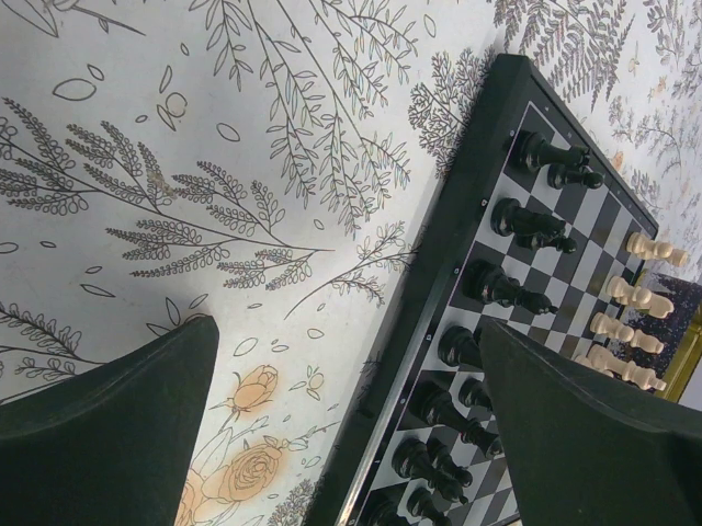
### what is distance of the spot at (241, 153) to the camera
approximately 141 mm

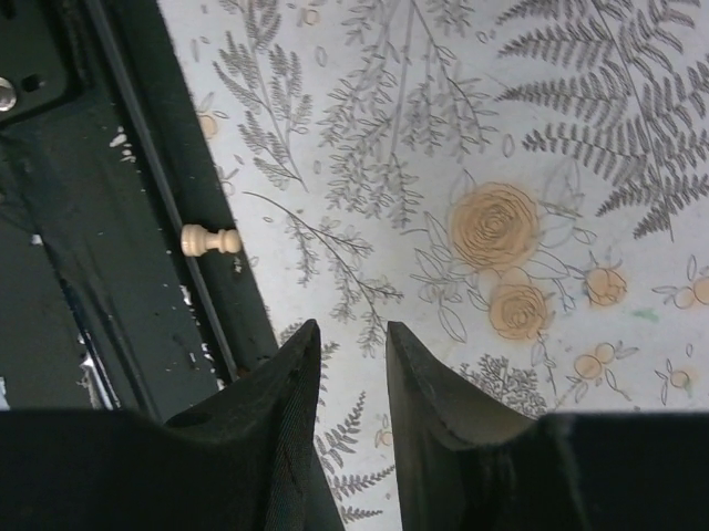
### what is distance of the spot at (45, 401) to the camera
approximately 249 mm

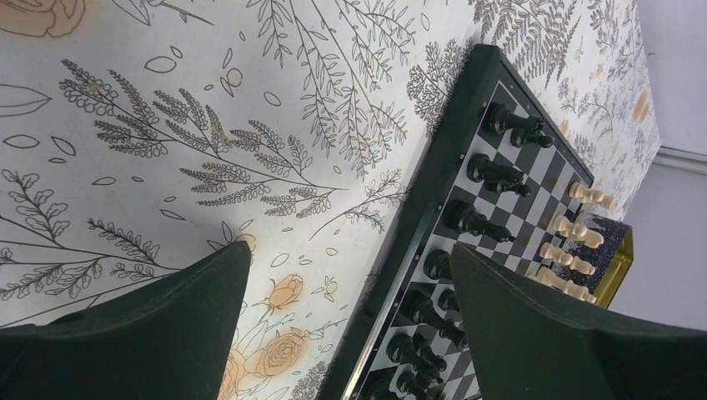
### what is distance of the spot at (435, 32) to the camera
approximately 180 mm

